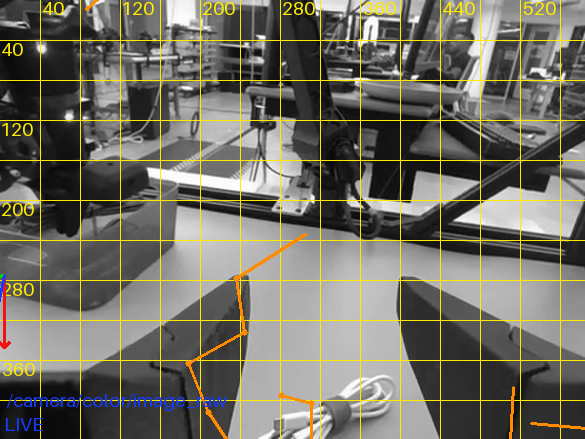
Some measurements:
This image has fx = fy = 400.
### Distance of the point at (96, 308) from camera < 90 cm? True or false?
true

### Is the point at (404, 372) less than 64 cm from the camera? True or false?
true

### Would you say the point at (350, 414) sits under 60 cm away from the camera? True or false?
true

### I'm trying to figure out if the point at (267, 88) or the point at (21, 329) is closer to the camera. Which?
the point at (21, 329)

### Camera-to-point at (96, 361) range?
36.4 cm

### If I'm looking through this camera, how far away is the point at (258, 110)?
121.4 cm

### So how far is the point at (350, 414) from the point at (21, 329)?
33.5 cm

